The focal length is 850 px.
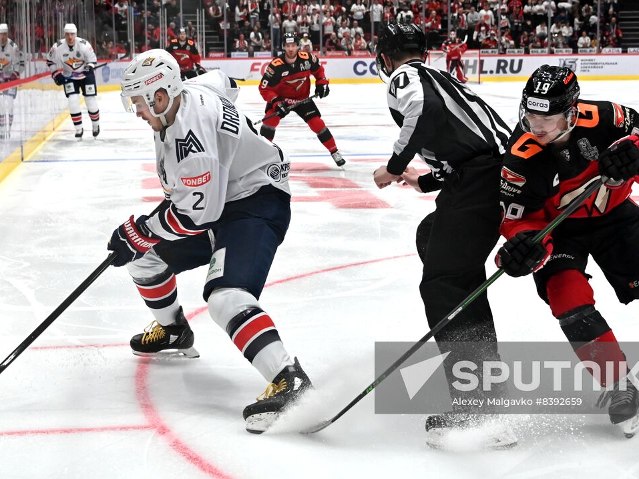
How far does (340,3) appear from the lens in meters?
20.8

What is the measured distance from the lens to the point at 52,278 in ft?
14.2

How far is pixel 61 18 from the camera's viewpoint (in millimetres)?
13044

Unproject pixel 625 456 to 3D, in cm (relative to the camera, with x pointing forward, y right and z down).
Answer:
(225, 82, 58)

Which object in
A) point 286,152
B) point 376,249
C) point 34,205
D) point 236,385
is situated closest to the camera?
point 236,385

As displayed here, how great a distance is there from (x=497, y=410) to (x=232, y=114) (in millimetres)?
1253

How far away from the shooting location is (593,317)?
237 centimetres

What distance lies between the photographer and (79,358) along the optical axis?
126 inches

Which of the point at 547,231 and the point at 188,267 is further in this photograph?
the point at 188,267

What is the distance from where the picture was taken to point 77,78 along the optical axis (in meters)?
10.5

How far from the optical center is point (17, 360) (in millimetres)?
3182

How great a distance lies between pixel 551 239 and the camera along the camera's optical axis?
8.02 feet

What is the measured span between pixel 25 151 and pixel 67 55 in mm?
2002

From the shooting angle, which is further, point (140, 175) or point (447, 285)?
point (140, 175)

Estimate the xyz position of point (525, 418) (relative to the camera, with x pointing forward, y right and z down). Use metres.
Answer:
(2.50, 0.61, 0.53)

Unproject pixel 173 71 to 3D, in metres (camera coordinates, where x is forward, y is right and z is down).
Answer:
(2.57, -0.44, -0.51)

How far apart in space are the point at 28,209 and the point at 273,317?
10.6 feet

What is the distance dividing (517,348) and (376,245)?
1824mm

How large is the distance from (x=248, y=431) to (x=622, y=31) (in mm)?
21627

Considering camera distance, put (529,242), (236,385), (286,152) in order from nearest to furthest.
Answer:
(529,242) < (236,385) < (286,152)

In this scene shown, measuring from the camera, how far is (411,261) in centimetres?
459

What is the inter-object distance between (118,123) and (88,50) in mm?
1909

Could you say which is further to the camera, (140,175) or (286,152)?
(286,152)
